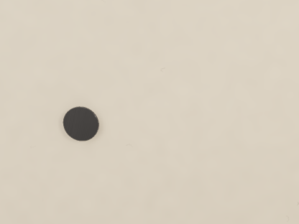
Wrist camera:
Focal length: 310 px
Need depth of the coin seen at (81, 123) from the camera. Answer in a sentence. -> Seen from the camera, the coin seen at (81, 123) lies at a depth of 203 millimetres.
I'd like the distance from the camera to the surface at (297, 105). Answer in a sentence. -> Measured from the camera, the surface at (297, 105) is 191 millimetres away.
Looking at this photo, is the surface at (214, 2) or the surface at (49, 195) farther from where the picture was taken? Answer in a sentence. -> Ranking the surface at (214, 2) and the surface at (49, 195) by depth, the farther comes out as the surface at (49, 195).
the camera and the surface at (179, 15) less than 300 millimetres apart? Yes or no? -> Yes
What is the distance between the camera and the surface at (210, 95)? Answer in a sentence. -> The distance from the camera to the surface at (210, 95) is 194 millimetres.
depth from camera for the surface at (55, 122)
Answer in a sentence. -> Measured from the camera, the surface at (55, 122) is 207 millimetres away.
